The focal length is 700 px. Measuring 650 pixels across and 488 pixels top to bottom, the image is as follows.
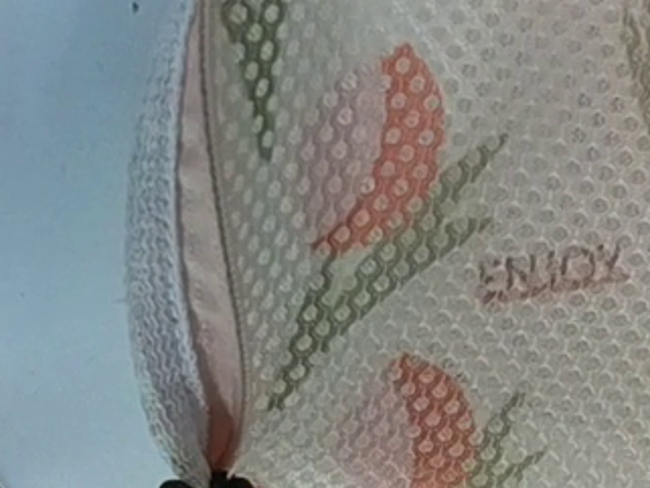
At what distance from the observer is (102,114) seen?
9.97 inches

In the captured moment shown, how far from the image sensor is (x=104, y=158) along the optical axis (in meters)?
0.260

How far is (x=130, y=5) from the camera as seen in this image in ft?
0.756

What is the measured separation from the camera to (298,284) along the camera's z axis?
0.122 metres

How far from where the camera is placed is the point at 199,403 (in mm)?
92

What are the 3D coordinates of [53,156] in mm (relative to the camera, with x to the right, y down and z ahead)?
(-116, -36, 280)

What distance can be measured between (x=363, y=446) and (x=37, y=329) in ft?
0.817

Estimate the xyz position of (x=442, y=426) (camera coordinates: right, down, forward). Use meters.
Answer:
(0.021, 0.032, 0.118)

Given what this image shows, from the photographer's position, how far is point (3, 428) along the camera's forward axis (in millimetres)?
381

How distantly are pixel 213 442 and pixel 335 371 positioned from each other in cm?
3.6

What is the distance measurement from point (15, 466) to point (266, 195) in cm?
35.2

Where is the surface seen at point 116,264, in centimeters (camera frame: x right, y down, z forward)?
(-8.3, 0.9, 27.0)

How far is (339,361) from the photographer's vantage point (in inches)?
4.84

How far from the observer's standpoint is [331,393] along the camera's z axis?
12.4cm

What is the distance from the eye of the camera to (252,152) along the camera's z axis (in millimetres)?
120

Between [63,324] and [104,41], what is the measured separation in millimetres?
137
